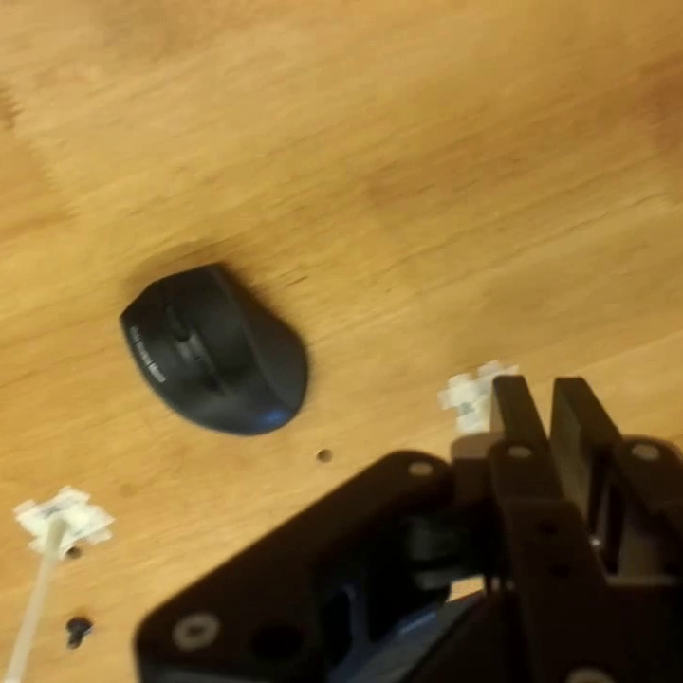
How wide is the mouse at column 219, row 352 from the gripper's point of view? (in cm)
The estimated width of the mouse at column 219, row 352 is 6.8 centimeters.
